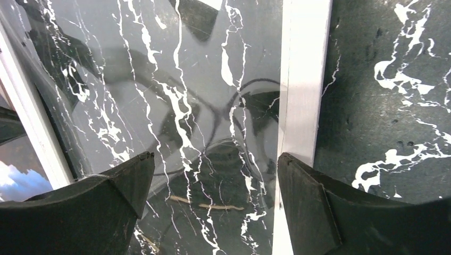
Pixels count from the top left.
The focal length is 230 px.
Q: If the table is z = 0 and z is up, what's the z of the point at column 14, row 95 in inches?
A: 1.0 inches.
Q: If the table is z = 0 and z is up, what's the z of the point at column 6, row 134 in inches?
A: 1.5 inches.
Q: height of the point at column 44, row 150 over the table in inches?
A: 0.8 inches.
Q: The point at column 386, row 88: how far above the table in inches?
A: 0.0 inches.
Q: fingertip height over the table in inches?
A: 1.8 inches.
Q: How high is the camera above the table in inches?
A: 6.2 inches.
